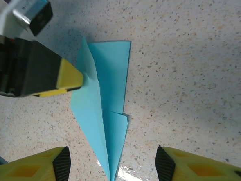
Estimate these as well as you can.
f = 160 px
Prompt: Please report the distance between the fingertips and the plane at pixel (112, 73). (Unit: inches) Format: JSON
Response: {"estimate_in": 6.0}

